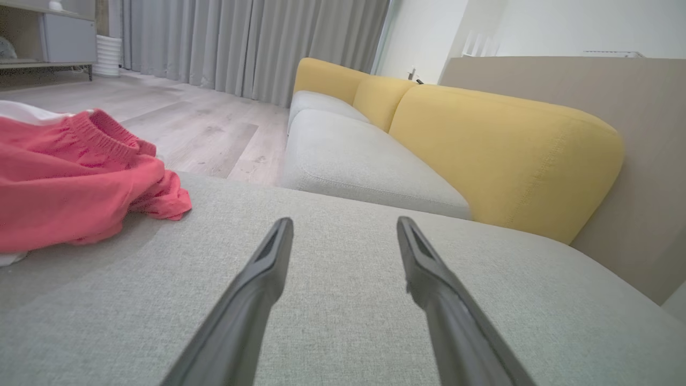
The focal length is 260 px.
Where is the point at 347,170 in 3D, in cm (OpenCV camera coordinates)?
(1.1, -9.4, 70.8)

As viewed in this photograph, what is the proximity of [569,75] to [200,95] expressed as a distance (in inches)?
120.61

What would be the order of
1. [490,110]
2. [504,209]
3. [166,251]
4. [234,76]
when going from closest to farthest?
[166,251] → [504,209] → [490,110] → [234,76]

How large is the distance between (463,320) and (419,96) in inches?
60.13

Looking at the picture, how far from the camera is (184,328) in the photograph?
189mm

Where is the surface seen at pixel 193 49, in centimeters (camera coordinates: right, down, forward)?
(-179.9, -186.6, 305.6)

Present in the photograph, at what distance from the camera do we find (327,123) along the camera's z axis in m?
1.185

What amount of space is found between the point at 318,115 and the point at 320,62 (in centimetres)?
177.9

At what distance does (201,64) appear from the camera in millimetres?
3149

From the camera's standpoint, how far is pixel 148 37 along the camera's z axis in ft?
9.600

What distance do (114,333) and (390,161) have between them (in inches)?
31.26

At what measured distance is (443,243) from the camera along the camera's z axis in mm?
402

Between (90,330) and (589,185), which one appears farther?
(589,185)

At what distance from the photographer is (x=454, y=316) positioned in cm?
6.5

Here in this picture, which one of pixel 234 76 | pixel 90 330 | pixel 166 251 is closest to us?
pixel 90 330

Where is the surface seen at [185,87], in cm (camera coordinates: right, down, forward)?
(-180.7, -134.7, 294.1)

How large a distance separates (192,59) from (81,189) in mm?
3756

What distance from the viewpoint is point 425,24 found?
214.4 centimetres

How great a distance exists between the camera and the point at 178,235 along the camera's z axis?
27.0cm

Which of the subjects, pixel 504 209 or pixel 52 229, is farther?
pixel 504 209

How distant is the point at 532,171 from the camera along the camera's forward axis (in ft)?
2.293

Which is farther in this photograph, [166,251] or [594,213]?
[594,213]

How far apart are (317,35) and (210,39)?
1.284 m
